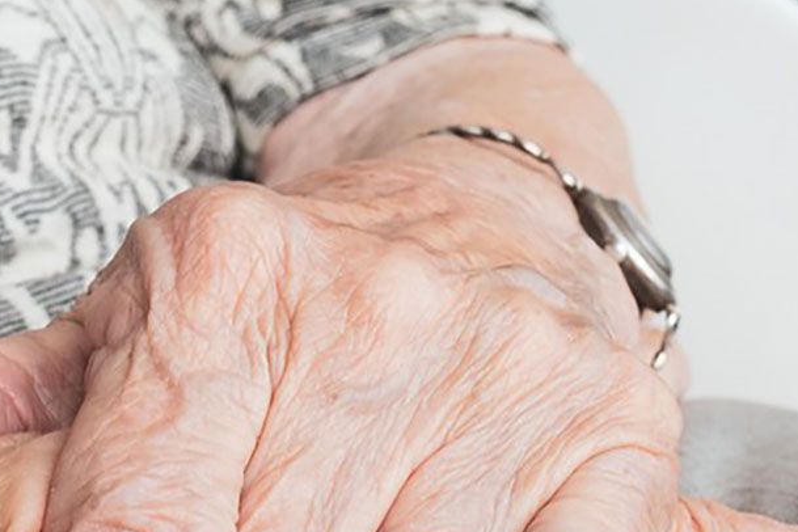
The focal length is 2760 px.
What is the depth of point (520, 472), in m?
0.365
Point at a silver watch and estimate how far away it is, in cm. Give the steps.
Location: (606, 232)
Opposite edges: (480, 123), (678, 329)
Size in pixels = √((678 - 480)² + (329 - 123)²) = 286 px
True size ≈ 4.6 cm
Distance = focal length × true size / size in pixels = 2760 × 4.6 / 286 = 44.4 cm
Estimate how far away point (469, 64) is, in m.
0.505
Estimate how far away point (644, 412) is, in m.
0.376
